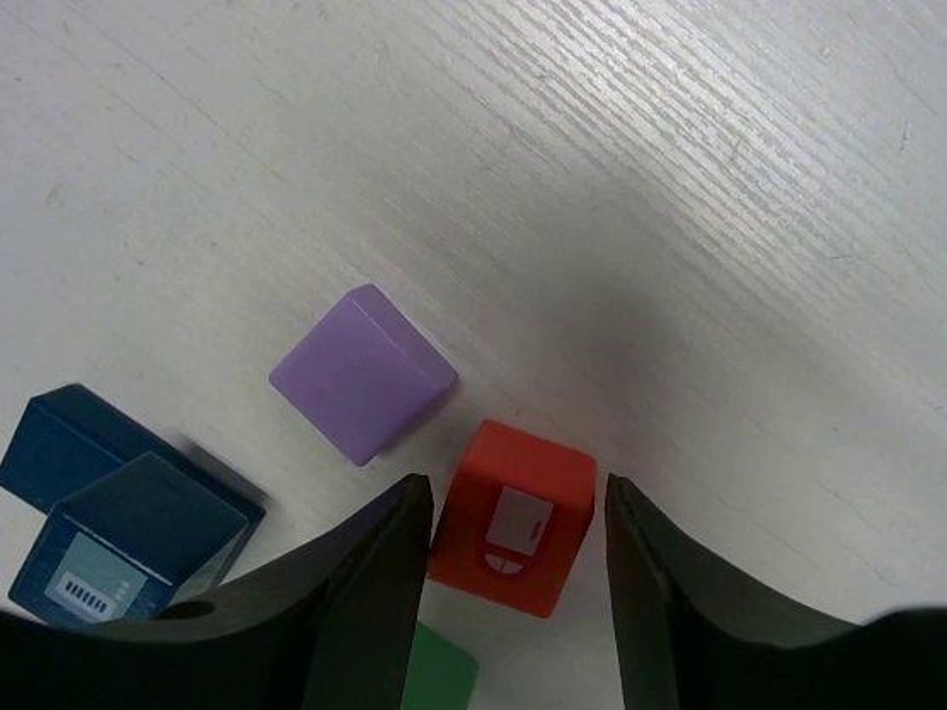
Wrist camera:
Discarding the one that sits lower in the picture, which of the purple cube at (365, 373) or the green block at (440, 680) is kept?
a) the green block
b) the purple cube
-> b) the purple cube
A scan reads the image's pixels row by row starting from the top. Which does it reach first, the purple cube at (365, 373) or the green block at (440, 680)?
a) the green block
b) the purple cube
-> b) the purple cube
